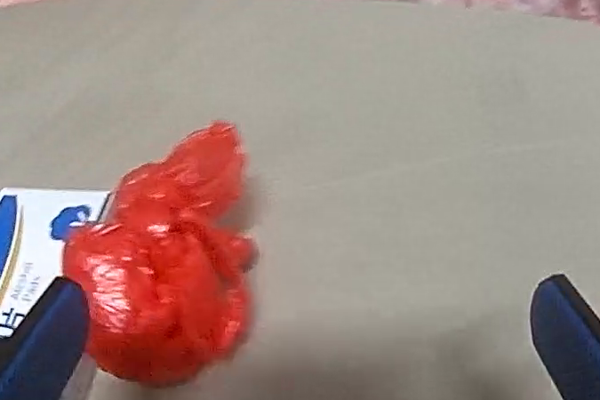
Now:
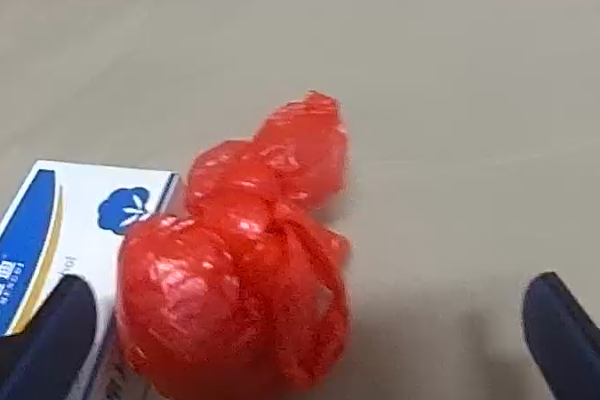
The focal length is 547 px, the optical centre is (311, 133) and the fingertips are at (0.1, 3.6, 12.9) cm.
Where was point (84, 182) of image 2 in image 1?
[40, 203]
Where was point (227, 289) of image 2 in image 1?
[142, 277]
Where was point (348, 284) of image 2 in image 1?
[259, 281]
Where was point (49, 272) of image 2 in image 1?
[12, 275]
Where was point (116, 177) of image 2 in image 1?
[65, 198]
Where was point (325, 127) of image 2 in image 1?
[224, 148]
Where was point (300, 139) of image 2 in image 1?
[201, 158]
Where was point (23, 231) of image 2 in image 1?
out of view
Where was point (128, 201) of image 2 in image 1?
[74, 216]
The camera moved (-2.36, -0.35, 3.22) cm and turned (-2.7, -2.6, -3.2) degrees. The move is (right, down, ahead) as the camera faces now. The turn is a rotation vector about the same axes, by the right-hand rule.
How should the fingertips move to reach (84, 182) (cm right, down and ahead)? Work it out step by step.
Match in image 1: (40, 203)
Lens distortion: too large to triangulate
Depth by eye ≈ 15.9 cm
Right of the camera ≈ -7.1 cm
Down from the camera ≈ 1.5 cm
Offset = (right, down, depth) - fingertips = (-7.1, 1.5, 15.9) - (0.1, 3.6, 12.9) = (-7.2, -2.1, 3.0) cm
If I closed now, would that point be between the fingertips? no
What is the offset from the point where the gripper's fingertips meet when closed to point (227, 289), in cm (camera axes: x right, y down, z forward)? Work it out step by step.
Match in image 1: (142, 277)
Lens distortion: too large to triangulate
Depth by eye ≈ 11.3 cm
Right of the camera ≈ -1.8 cm
Down from the camera ≈ 3.4 cm
Offset = (right, down, depth) - fingertips = (-1.8, 3.4, 11.3) - (0.1, 3.6, 12.9) = (-1.9, -0.2, -1.6) cm
If I closed now, would that point be between the fingertips? yes
